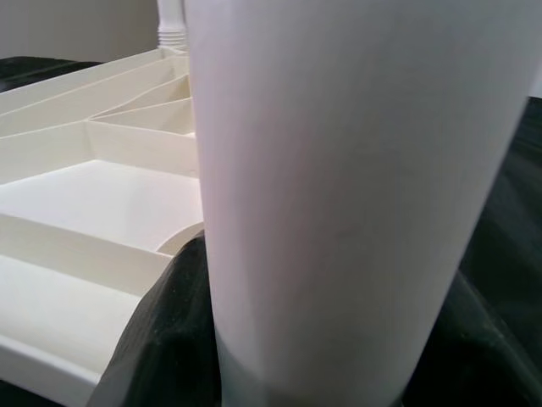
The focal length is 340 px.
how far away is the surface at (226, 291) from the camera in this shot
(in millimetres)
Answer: 54 mm
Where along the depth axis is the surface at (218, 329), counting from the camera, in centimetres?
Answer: 5.9 cm
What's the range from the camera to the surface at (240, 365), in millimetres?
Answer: 58 mm
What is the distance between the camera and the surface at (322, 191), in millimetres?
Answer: 51 mm
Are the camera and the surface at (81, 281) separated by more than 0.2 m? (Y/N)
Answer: N
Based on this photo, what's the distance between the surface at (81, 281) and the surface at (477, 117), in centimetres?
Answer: 16.0 cm
